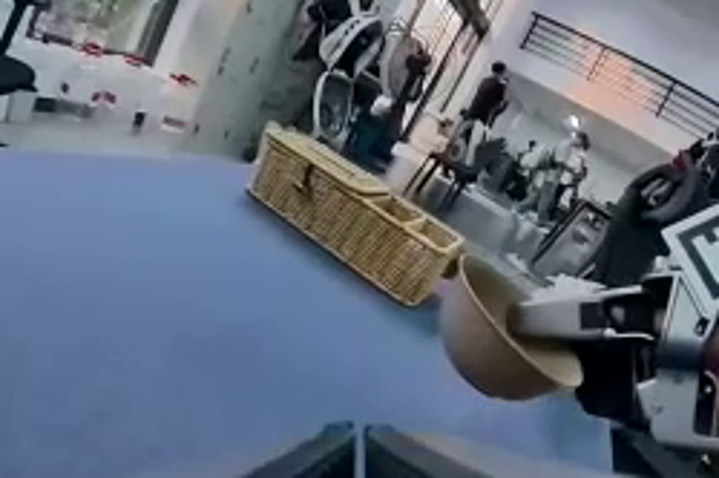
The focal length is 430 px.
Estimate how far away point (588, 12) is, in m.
4.027
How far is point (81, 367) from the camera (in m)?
0.244
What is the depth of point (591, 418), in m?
0.493
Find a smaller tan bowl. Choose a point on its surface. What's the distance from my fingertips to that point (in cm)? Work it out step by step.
Where the fingertips would meet: pixel (380, 406), depth ≈ 11.0 cm
Smaller tan bowl: pixel (493, 364), depth ≈ 25.4 cm
Ahead = object depth - fingertip depth = 25.4 - 11.0 = 14.4 cm
Right of the fingertips ≈ 8.1 cm
Down from the fingertips ≈ 4.5 cm
Straight-line distance = √(ahead² + right² + down²) = √(14.4² + 8.1² + 4.5²) = 17.1 cm
